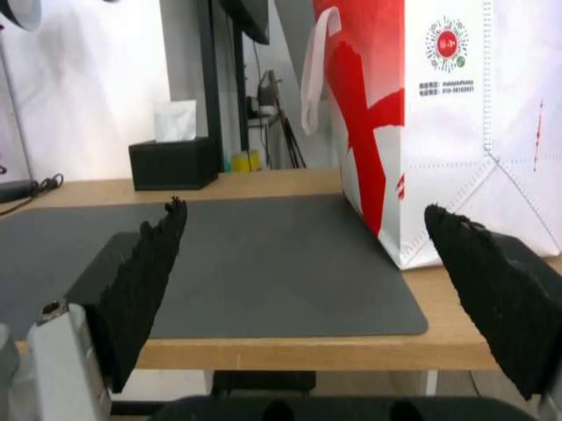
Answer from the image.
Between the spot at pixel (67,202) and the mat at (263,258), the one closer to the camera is the mat at (263,258).
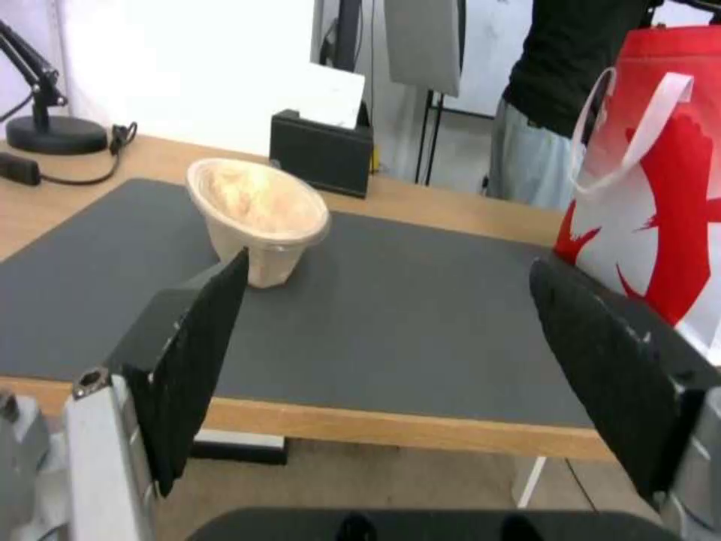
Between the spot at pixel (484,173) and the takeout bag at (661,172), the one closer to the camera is the takeout bag at (661,172).
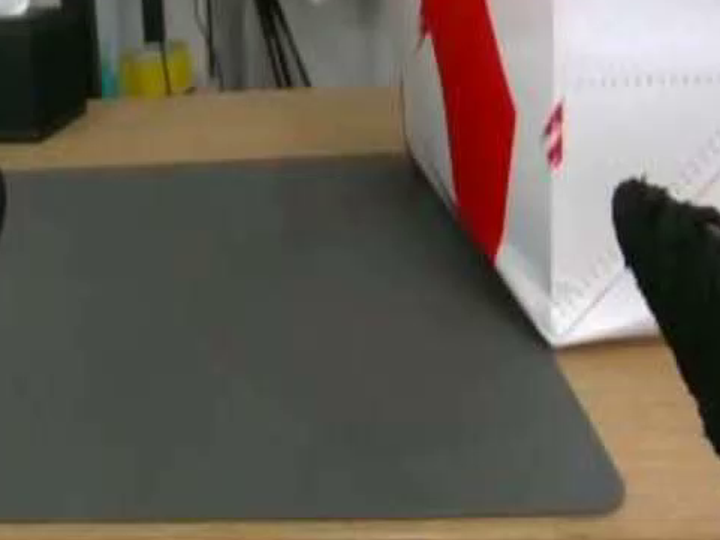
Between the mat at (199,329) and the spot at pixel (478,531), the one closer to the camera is the spot at pixel (478,531).
